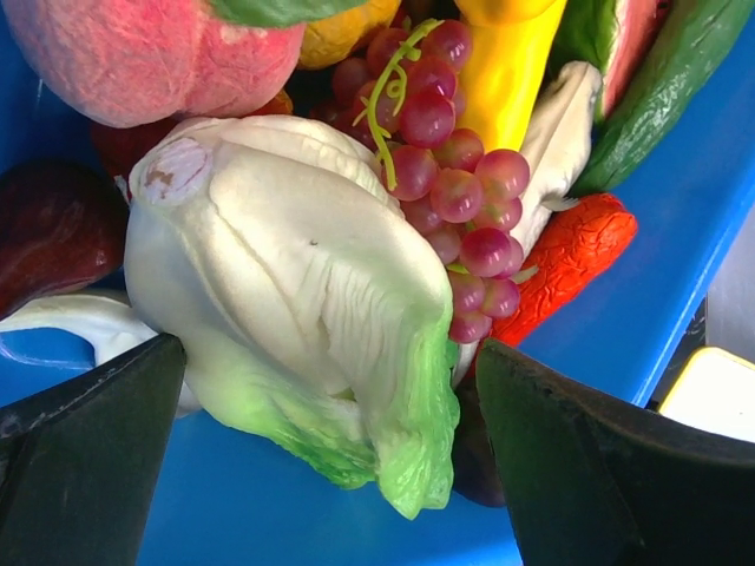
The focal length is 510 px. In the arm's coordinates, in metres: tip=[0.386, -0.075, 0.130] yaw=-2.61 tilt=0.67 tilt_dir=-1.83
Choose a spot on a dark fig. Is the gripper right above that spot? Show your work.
Dark fig: at (52, 211)
Spot straight below the gripper: (326, 352)
Error right in the image ≈ -0.063 m
Error up in the image ≈ 0.035 m
Image right, in the arm's axes = (cos(yaw), sin(yaw)) = (cos(-2.61), sin(-2.61)) = (-0.862, -0.507)
Image up, in the arm's axes = (-sin(yaw), cos(yaw)) = (0.507, -0.862)
Move = error right × image right + error up × image up = -0.063 × (-0.862, -0.507) + 0.035 × (0.507, -0.862) = (0.072, 0.002) m
New position = tip + move = (0.386, -0.075) + (0.072, 0.002) = (0.458, -0.073) m
Distance to move = √(0.072² + 0.002²) = 0.072 m
Lined up (within 0.02 m)? 0.072 ≥ 0.02, so no
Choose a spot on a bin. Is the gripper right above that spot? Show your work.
Bin: at (253, 500)
Spot straight below the gripper: (326, 352)
Error right in the image ≈ -0.015 m
Error up in the image ≈ -0.090 m
Image right, in the arm's axes = (cos(yaw), sin(yaw)) = (cos(-2.61), sin(-2.61)) = (-0.862, -0.507)
Image up, in the arm's axes = (-sin(yaw), cos(yaw)) = (0.507, -0.862)
Move = error right × image right + error up × image up = -0.015 × (-0.862, -0.507) + (-0.090) × (0.507, -0.862) = (-0.033, 0.085) m
New position = tip + move = (0.386, -0.075) + (-0.033, 0.085) = (0.353, 0.010) m
Distance to move = √((-0.033)² + 0.085²) = 0.091 m
Lined up (within 0.02 m)? 0.091 ≥ 0.02, so no
